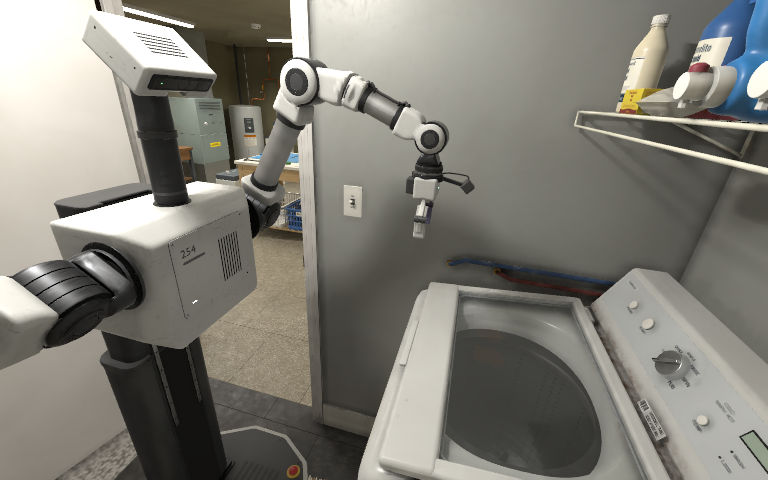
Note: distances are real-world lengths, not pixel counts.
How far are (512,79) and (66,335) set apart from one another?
109.4 centimetres

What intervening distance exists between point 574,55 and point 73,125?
1.64m

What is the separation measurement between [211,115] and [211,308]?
486.1 cm

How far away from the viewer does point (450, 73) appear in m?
0.95

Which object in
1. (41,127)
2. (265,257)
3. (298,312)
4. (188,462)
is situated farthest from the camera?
(265,257)

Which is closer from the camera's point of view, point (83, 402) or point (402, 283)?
point (402, 283)

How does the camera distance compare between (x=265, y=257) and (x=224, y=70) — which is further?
(x=224, y=70)

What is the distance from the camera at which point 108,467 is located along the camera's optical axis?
56.54 inches

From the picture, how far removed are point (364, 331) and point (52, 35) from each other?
4.894 feet

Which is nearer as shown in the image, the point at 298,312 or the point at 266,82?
the point at 298,312

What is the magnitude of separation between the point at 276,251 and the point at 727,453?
3406 mm

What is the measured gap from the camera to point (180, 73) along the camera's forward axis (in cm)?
55.4

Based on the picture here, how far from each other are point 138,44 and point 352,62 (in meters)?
0.62

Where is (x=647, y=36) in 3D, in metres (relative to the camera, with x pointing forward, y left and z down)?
(0.738, -0.593, -0.458)

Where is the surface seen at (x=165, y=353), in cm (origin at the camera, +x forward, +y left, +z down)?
(86.1, 57.4, 29.8)

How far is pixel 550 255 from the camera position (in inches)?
41.89

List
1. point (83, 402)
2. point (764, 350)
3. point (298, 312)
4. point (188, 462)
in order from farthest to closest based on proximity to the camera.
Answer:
point (298, 312)
point (83, 402)
point (188, 462)
point (764, 350)

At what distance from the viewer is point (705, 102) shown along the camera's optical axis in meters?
0.38

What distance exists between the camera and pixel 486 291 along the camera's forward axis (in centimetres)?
108.6

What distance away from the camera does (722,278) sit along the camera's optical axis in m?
0.83

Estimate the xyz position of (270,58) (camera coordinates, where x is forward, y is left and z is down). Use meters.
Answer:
(5.659, 1.961, -3.136)

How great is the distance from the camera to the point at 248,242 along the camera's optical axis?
0.82 metres

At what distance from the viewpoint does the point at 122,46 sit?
49.6 cm
